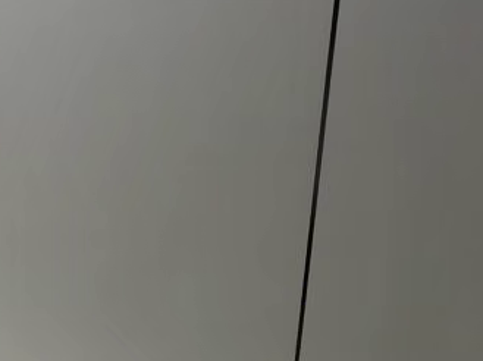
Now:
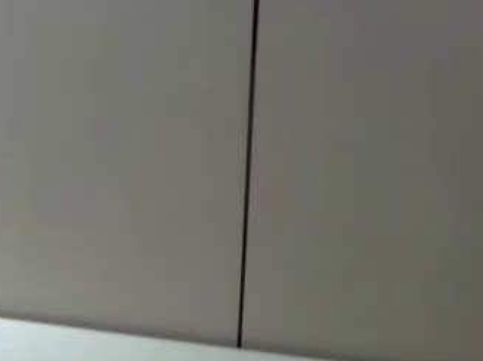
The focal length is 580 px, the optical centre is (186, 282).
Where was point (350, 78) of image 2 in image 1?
[402, 211]
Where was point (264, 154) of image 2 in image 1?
[319, 274]
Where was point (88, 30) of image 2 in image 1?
[164, 156]
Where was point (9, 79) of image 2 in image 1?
[88, 194]
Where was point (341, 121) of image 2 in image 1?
[393, 248]
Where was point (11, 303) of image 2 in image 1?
out of view
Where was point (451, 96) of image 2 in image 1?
out of view
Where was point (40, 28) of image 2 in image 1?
[120, 153]
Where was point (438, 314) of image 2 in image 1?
out of view
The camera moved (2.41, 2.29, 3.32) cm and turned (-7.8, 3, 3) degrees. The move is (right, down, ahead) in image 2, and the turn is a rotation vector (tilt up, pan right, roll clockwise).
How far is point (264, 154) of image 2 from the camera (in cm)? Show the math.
Match in image 1: (319, 274)
Lens distortion: small
Corrected for the turn = (319, 274) rotated by (7.8, -3, -3) degrees = (286, 189)
Disparity in y = 189 - 154 = 35 px
Pixels from centre = 189 - 282 = -93 px
Depth = (focal length × move down - pixels from centre × move ahead) / disparity = (580 × 2.29 - (-93) × 3.32) / 35 = (1328.2 - (-308.76)) / 35 = 1636.96 / 35 = 46.8 cm
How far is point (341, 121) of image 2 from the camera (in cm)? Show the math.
Match in image 1: (393, 248)
Lens distortion: small
Corrected for the turn = (393, 248) rotated by (7.8, -3, -3) degrees = (359, 159)
Disparity in y = 159 - 121 = 38 px
Pixels from centre = 159 - 282 = -123 px
Depth = (focal length × move down - pixels from centre × move ahead) / disparity = (580 × 2.29 - (-123) × 3.32) / 38 = (1328.2 - (-408.36)) / 38 = 1736.56 / 38 = 45.7 cm
